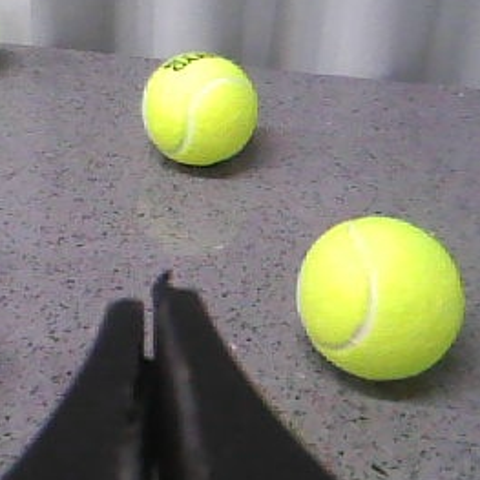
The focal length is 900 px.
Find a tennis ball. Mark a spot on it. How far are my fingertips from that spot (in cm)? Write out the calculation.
Where the fingertips would meet: pixel (161, 362), depth ~ 11.7 cm
Tennis ball: pixel (382, 296), depth ~ 35.0 cm
Ahead = object depth - fingertip depth = 35.0 - 11.7 = 23.3 cm
Right of the fingertips ~ 9.2 cm
Down from the fingertips ~ 3.8 cm
Straight-line distance = sqrt(ahead**2 + right**2 + down**2) = sqrt(23.3**2 + 9.2**2 + 3.8**2) = 25.3 cm
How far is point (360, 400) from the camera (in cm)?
37.1
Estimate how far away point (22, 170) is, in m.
0.523
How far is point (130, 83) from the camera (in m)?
0.635
